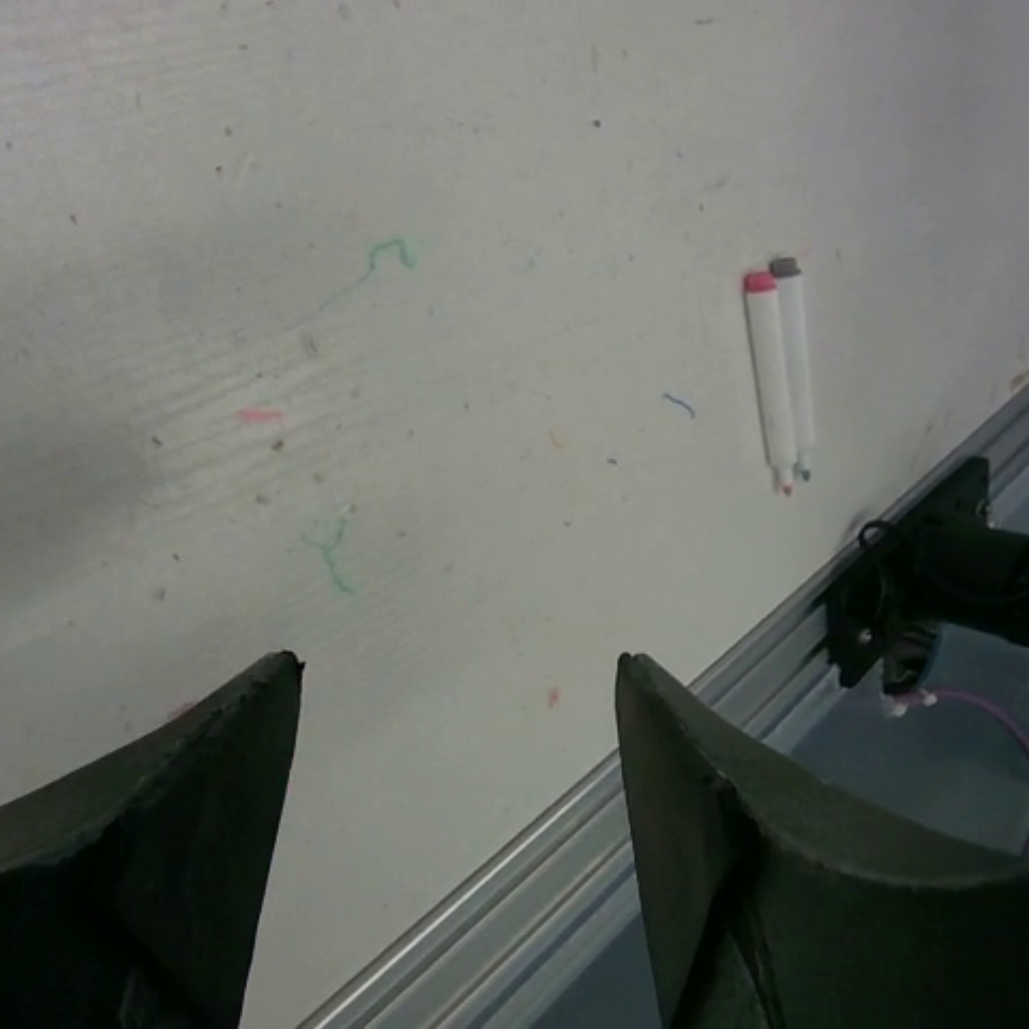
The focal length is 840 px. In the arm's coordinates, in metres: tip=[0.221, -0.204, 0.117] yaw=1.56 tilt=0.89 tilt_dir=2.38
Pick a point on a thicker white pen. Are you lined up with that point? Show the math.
Thicker white pen: pixel (762, 290)
Going straight down, the gripper lands at: (223, 537)
Offset right in the image: about 0.238 m
Offset up in the image: about 0.073 m
Image right, in the arm's axes = (cos(yaw), sin(yaw)) = (cos(1.56), sin(1.56)) = (0.011, 1.000)
Image up, in the arm's axes = (-sin(yaw), cos(yaw)) = (-1.000, 0.011)
Move = offset right * image right + offset up * image up = 0.238 * (0.011, 1.000) + 0.073 * (-1.000, 0.011) = (-0.070, 0.239) m
Target = tip + move = (0.221, -0.204) + (-0.070, 0.239) = (0.151, 0.035) m
Distance to move = sqrt((-0.070)^2 + 0.239^2) = 0.249 m
Lined up (within 0.02 m)? 0.249 >= 0.02, so no
